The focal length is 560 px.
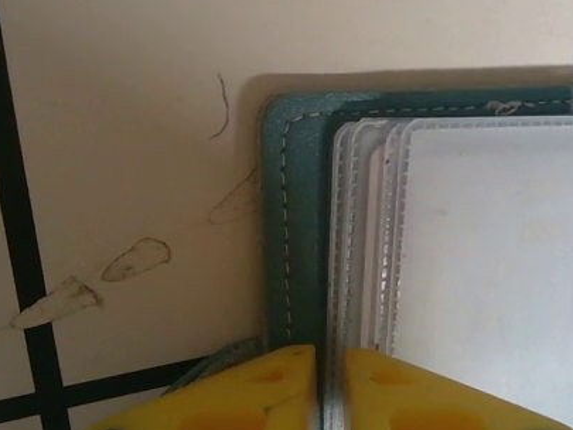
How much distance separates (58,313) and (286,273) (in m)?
0.04

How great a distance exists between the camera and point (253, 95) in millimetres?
86

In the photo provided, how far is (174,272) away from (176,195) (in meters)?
0.01

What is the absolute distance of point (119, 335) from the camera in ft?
0.30

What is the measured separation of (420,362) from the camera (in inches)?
3.99

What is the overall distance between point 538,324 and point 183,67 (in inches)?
3.16

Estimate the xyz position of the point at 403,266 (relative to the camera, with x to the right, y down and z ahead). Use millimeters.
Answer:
(20, 8, 93)

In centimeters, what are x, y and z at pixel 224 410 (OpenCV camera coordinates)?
(-0.8, 2.4, 7.3)

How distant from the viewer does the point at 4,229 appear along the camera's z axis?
0.269 feet

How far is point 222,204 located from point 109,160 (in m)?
0.02

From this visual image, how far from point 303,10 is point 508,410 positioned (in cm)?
6.3

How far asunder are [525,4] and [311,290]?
0.06 meters

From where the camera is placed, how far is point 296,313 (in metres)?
0.09

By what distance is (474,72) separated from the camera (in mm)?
95

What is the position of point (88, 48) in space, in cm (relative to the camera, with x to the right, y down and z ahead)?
(-2.7, -2.3, 7.8)

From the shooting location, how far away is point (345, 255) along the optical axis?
9.0cm

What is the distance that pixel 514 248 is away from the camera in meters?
0.10

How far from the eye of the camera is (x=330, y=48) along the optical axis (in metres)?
0.09
